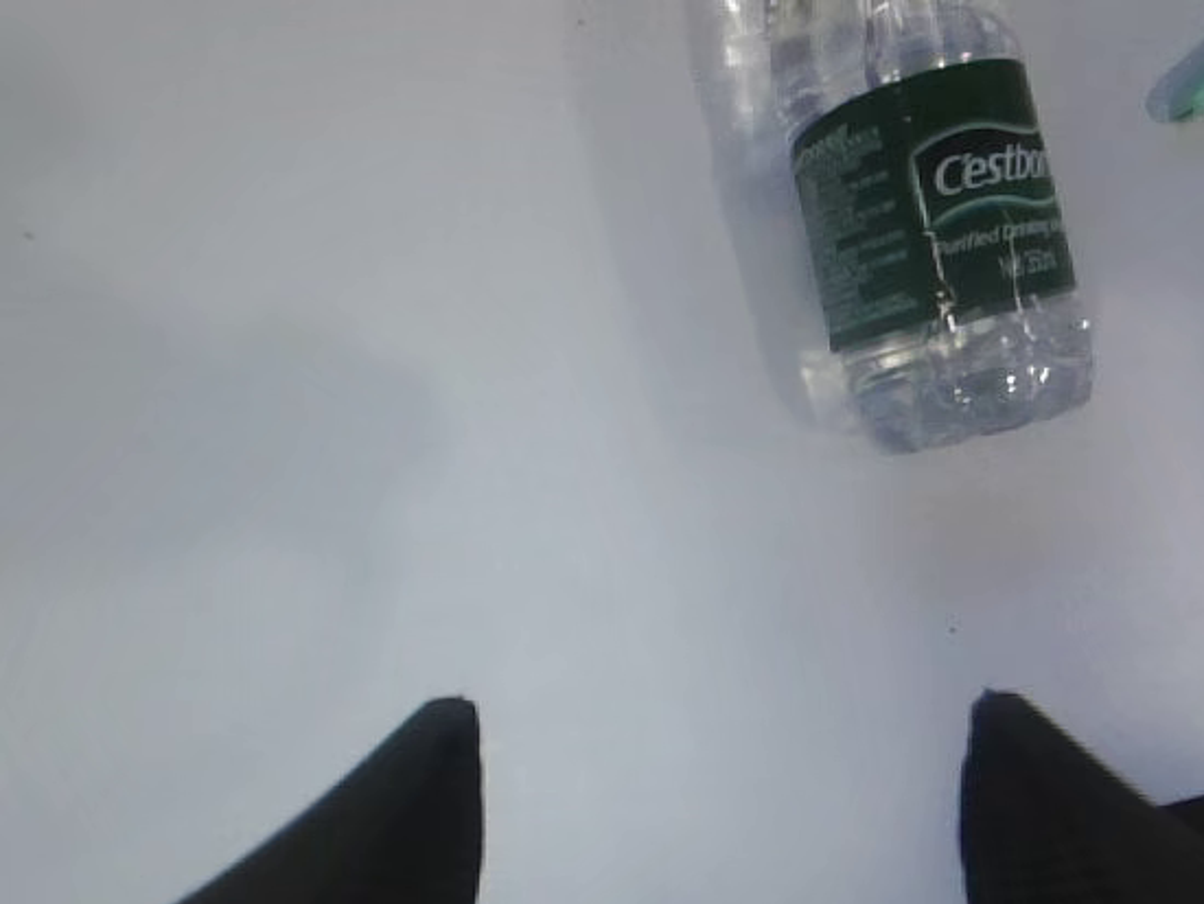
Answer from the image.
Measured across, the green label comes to 5.6 centimetres.
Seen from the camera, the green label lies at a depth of 24.2 centimetres.
